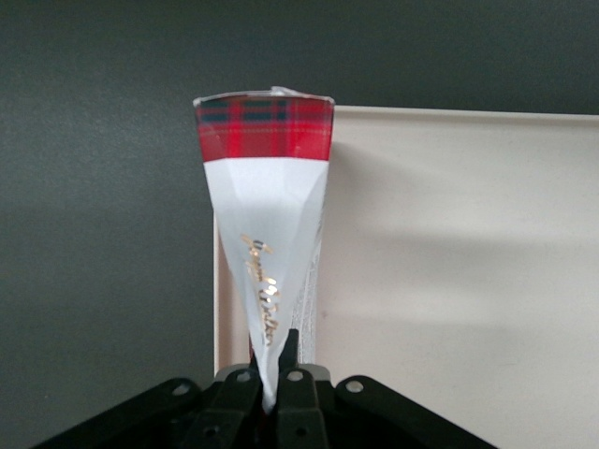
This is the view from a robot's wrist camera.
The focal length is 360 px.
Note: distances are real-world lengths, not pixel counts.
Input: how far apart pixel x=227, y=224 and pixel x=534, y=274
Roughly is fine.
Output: 22 centimeters
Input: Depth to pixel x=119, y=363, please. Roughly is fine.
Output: 24 centimeters
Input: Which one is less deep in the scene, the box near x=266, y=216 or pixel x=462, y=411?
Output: the box near x=266, y=216
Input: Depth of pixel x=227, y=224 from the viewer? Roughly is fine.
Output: 12 centimeters
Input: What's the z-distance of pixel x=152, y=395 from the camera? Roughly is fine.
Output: 11 centimeters
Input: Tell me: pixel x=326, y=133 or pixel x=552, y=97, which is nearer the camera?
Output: pixel x=326, y=133
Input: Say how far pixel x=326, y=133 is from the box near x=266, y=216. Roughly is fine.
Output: 4 centimeters
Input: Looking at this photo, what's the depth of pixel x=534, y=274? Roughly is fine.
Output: 24 centimeters
